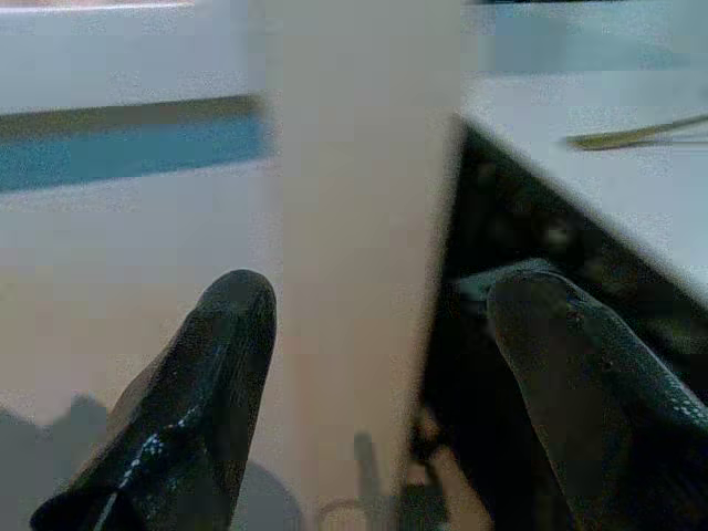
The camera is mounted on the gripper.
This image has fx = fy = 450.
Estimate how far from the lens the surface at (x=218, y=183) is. 23.1 centimeters
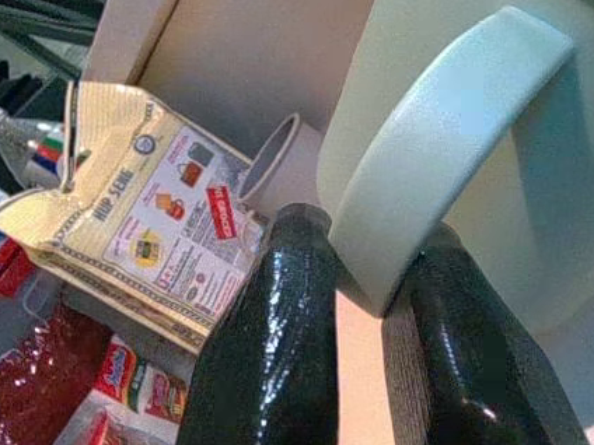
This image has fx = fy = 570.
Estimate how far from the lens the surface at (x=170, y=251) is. 44.1 centimeters
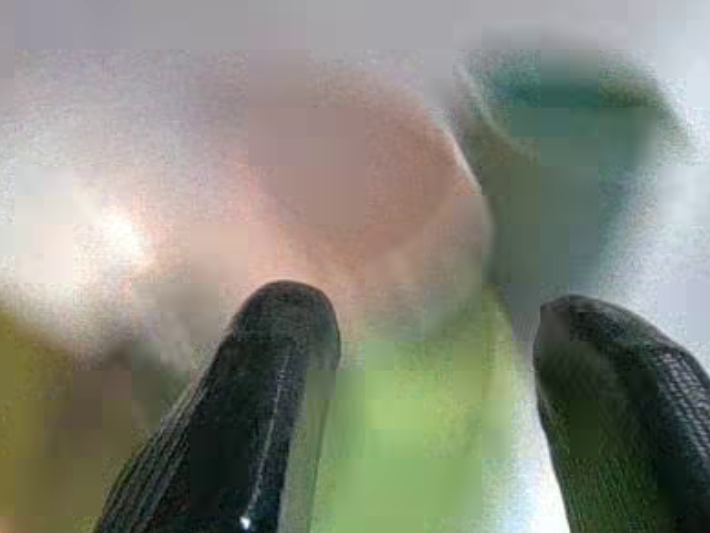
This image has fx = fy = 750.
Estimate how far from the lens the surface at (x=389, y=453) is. 21.9 centimeters
